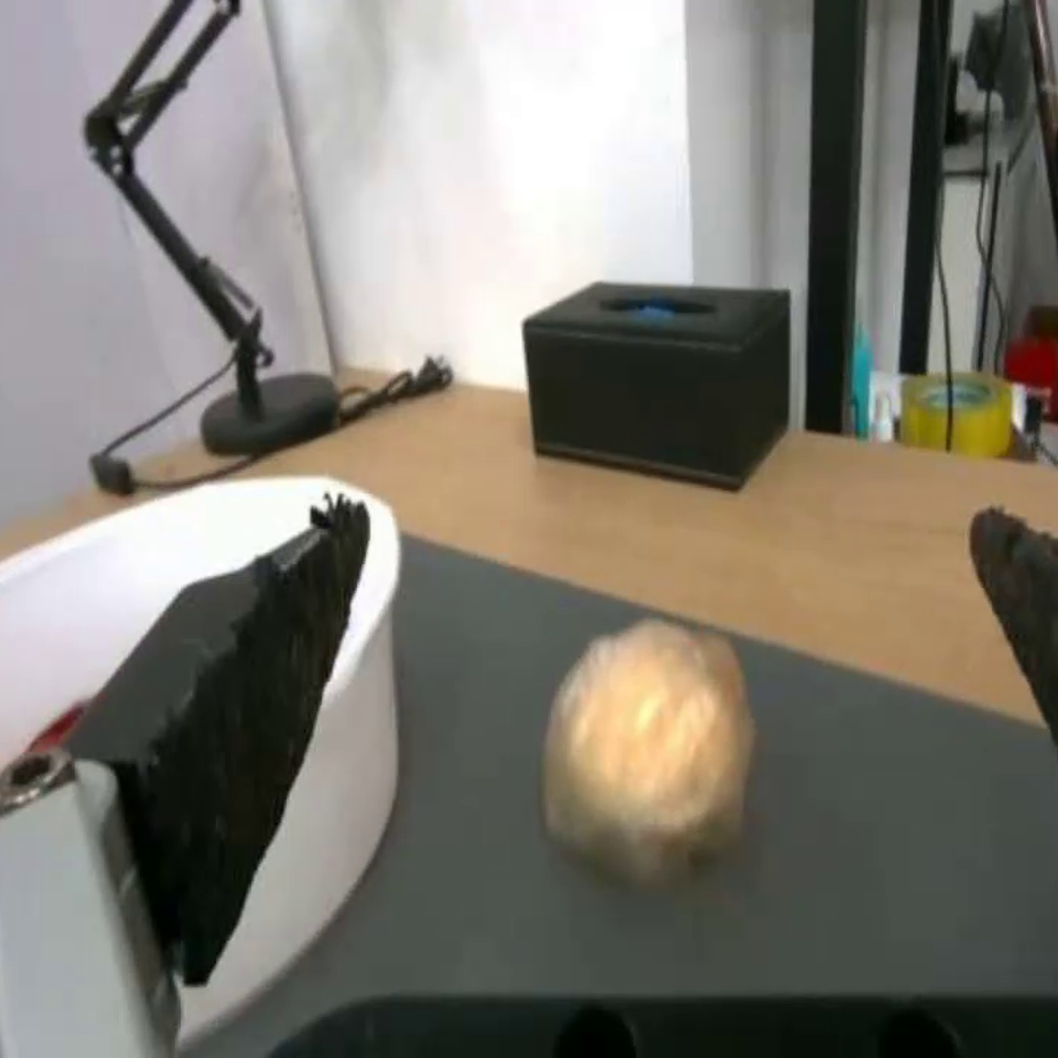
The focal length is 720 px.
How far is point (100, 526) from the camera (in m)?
0.374
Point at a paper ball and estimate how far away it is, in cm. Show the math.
Location: (647, 750)
Opposite edges: (545, 732), (749, 769)
Apparent size = √((749 − 545)² + (769 − 732)²) = 207 px
True size ≈ 8.6 cm
Distance = focal length × true size / apparent size = 720 × 8.6 / 207 = 29.9 cm
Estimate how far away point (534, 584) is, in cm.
48.8
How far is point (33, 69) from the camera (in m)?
0.912
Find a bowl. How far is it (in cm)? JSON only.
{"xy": [33, 645], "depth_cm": 35.1}
